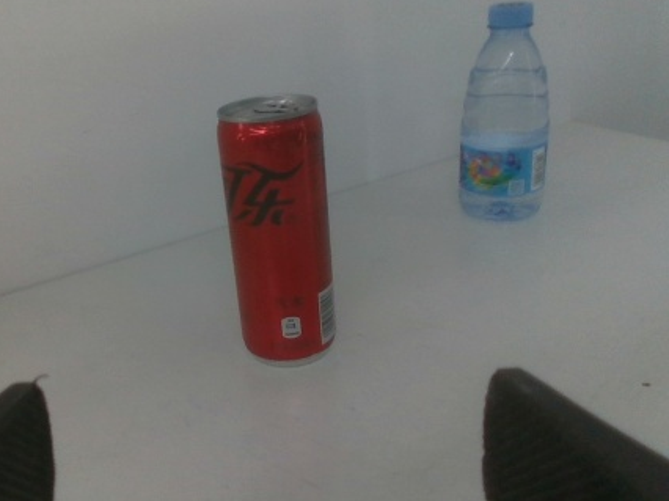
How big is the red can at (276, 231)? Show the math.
True size ≈ 15.3 cm
Opposite edges: (268, 97), (285, 364)
Apparent size = √((285 − 268)² + (364 − 97)²) = 268 px
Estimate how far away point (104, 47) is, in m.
0.518
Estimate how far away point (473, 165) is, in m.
0.561
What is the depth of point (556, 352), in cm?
40.4
